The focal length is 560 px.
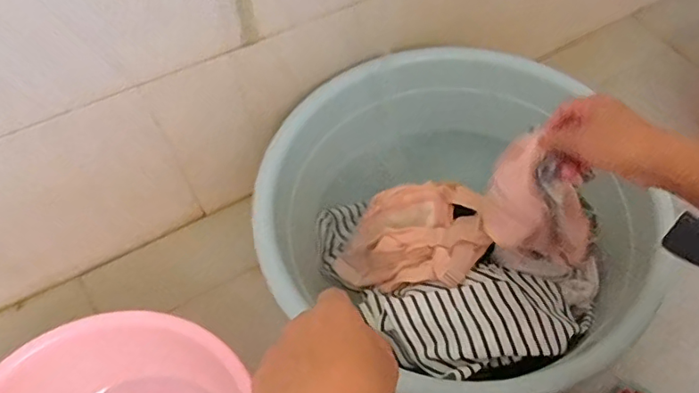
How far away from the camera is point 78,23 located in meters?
0.647

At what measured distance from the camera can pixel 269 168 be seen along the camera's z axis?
723 millimetres

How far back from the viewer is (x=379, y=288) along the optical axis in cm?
78.6

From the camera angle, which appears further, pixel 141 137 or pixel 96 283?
pixel 96 283

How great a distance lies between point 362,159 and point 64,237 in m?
0.457

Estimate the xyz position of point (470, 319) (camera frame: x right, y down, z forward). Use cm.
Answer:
(15.1, 15.2, 66.3)

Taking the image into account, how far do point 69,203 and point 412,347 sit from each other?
51.4cm

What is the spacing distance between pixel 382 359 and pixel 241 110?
0.612 meters

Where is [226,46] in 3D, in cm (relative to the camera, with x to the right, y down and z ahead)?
(-15.2, -18.9, 75.3)

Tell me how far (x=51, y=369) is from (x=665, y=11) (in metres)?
1.285

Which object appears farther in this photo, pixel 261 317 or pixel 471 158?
pixel 471 158

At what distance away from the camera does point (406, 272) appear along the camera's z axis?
77.8 centimetres

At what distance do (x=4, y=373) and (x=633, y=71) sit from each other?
122.7 centimetres

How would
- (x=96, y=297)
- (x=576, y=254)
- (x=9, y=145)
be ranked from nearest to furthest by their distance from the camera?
(x=576, y=254)
(x=9, y=145)
(x=96, y=297)

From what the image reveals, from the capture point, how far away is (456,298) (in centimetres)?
69.1

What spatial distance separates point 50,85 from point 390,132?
472 mm

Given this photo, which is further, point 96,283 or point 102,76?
point 96,283

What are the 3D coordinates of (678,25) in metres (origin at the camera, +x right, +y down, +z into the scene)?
(0.704, -0.365, 1.142)

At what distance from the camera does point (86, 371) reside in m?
0.781

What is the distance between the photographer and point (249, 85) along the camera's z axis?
0.815 meters

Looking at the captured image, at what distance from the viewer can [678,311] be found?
0.817 meters

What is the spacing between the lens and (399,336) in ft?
2.284

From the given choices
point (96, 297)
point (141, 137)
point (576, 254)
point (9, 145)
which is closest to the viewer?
point (576, 254)
